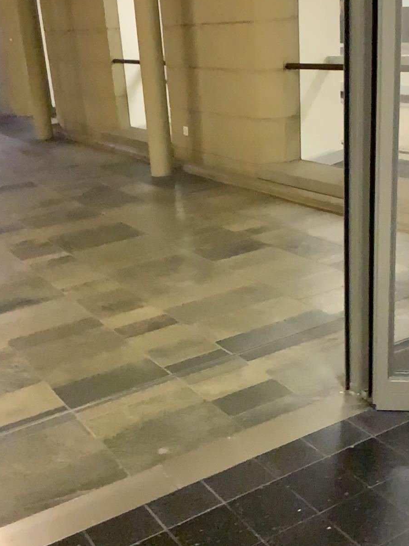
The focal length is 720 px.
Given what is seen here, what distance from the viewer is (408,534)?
2.00m

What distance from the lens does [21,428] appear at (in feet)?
8.85

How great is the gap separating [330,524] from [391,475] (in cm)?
30

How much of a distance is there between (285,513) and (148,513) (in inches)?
16.1

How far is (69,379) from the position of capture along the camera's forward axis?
120 inches

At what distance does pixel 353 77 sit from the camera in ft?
7.77

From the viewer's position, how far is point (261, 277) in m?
4.05

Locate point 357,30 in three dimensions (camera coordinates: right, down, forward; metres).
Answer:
(0.48, -0.76, 2.28)

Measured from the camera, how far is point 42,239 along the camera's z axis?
497 centimetres

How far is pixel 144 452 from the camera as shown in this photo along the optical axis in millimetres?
2485

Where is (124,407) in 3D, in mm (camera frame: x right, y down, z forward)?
(-309, 518, 2784)

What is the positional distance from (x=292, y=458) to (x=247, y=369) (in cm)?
66

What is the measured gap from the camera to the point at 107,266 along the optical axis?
14.4 ft

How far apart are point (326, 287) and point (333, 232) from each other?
3.50ft

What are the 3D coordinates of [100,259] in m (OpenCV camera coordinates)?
(-0.65, -0.08, 4.51)

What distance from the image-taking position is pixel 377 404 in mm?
2644
